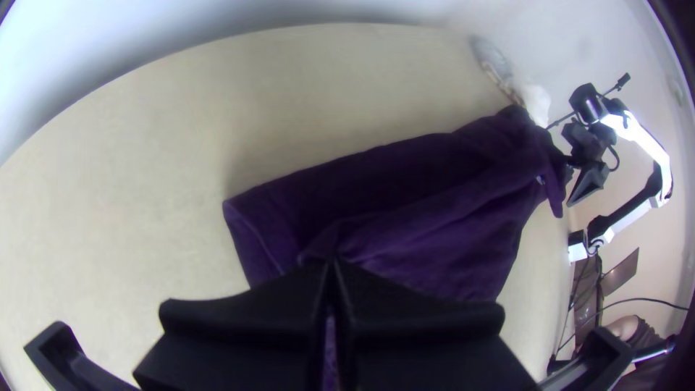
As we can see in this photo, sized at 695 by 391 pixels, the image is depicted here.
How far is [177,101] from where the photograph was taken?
0.519ft

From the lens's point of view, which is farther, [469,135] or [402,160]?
[469,135]

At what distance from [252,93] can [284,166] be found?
0.237ft

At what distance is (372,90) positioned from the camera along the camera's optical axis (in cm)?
24.7

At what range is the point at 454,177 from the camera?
0.708 feet

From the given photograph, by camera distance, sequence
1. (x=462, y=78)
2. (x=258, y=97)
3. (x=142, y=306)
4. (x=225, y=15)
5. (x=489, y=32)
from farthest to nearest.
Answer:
1. (x=489, y=32)
2. (x=462, y=78)
3. (x=225, y=15)
4. (x=258, y=97)
5. (x=142, y=306)

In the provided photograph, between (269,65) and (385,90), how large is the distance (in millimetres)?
130

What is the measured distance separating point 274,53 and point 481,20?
0.686 metres

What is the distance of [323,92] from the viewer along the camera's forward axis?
0.715 ft

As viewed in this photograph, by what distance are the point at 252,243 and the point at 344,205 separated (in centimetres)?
6.2

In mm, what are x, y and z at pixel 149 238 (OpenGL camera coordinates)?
(-113, -24, -126)

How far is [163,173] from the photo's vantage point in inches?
5.55

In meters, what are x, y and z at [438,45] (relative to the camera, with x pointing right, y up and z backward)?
(0.210, 0.300, -0.384)

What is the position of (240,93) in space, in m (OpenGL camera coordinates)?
(-0.073, 0.088, -0.183)

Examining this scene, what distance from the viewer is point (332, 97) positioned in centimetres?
22.0

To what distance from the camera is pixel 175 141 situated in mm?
150

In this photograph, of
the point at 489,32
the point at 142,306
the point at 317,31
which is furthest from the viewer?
the point at 489,32

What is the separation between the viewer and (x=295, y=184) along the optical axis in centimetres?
15.0

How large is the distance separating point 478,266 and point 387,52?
0.935 ft

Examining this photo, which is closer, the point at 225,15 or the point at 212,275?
the point at 212,275

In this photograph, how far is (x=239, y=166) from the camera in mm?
165

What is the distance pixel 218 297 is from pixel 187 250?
0.035m

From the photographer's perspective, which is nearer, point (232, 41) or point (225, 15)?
point (232, 41)
